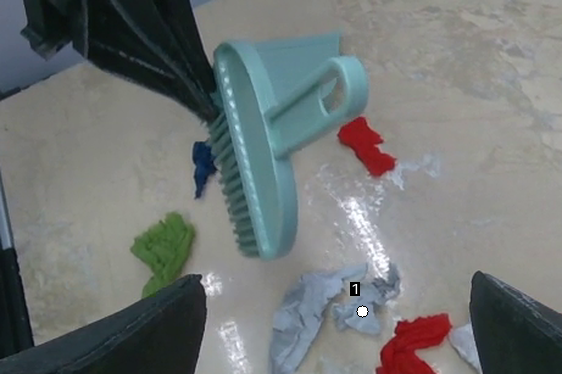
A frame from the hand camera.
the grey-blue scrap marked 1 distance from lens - 446 mm.
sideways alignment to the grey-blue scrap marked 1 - 21 mm to the right.
